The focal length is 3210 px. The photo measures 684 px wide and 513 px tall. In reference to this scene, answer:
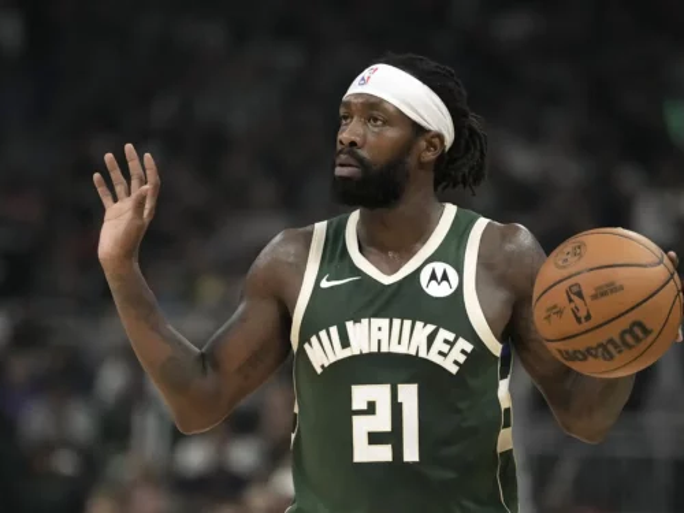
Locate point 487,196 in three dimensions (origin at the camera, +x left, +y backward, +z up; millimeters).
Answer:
(-1235, -27200, 510)

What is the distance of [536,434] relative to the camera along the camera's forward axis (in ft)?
67.4

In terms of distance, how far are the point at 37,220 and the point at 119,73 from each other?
6.13 metres

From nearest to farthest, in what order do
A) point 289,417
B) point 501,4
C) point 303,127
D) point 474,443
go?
point 474,443
point 289,417
point 303,127
point 501,4

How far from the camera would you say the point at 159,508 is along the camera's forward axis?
63.5 ft

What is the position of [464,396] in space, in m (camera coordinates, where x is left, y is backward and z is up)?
(-0.35, -9.15, -0.40)

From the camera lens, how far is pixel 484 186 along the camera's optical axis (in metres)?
26.7

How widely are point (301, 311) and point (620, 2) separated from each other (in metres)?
26.7

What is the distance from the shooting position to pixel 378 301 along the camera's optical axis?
9273 millimetres

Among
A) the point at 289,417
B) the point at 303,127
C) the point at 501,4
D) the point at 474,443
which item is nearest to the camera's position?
the point at 474,443

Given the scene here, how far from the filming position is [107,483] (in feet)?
68.1

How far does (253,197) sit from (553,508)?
9.11 meters

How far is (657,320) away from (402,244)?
1.19 metres

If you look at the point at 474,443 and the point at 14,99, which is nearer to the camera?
the point at 474,443

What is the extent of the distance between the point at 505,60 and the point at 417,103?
24889mm

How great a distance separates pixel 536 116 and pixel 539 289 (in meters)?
23.9

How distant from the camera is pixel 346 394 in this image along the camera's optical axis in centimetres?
913

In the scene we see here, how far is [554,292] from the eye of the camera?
8.71 metres

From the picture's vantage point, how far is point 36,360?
2287 cm

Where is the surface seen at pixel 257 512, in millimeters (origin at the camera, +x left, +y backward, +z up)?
(490, -18716, -1491)

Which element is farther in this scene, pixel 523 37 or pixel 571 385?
pixel 523 37

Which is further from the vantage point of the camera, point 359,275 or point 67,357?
point 67,357

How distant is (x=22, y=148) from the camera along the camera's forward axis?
106 feet
